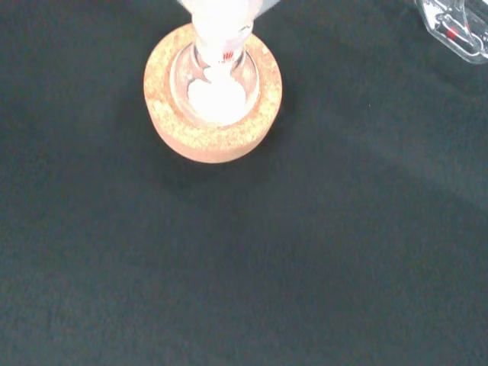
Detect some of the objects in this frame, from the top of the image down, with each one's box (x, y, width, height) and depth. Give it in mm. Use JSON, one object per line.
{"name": "clear plastic container", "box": [416, 0, 72, 64], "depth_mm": 311}
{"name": "clear glass flask", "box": [170, 0, 108, 127], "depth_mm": 248}
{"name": "round cork stand", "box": [143, 24, 139, 139], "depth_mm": 261}

